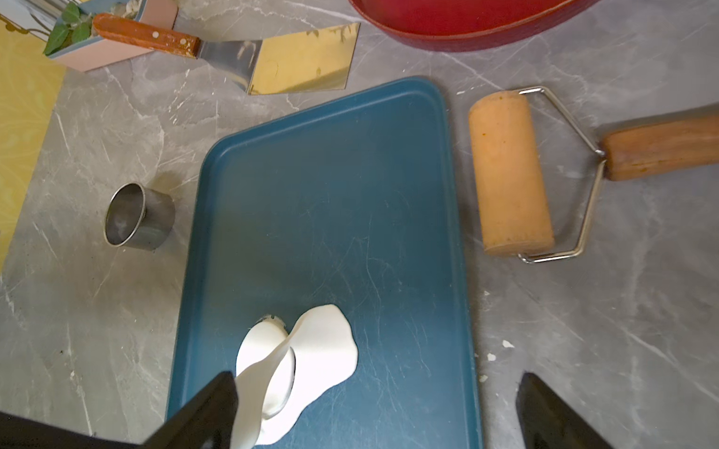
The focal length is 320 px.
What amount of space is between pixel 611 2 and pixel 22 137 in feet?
2.941

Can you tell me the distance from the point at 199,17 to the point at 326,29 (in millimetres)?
247

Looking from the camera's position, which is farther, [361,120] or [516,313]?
[361,120]

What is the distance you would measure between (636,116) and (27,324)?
721 mm

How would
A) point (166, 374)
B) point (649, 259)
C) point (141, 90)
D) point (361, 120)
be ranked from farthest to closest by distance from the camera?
point (141, 90) → point (166, 374) → point (361, 120) → point (649, 259)

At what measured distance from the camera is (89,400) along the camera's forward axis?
37.1cm

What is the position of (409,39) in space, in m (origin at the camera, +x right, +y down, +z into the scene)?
(0.043, -0.146, 0.260)

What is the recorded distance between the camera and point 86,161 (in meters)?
0.503

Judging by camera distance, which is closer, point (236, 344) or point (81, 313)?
point (236, 344)

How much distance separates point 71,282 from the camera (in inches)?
17.43

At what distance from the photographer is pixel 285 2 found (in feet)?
1.241

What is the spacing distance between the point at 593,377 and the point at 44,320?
0.620 metres

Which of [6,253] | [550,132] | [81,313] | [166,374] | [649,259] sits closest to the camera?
[649,259]

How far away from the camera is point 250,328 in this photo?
11.33 inches

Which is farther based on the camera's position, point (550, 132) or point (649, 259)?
point (550, 132)

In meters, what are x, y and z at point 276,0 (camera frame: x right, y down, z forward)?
(-0.103, -0.261, 0.388)

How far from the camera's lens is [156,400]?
32.6cm

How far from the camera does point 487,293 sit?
21.3cm

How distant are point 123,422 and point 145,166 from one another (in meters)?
0.278

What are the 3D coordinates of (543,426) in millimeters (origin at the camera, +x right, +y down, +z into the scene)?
(46, 47, 81)

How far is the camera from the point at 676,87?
0.619 feet

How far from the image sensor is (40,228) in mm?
517

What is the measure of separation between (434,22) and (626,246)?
0.725 ft
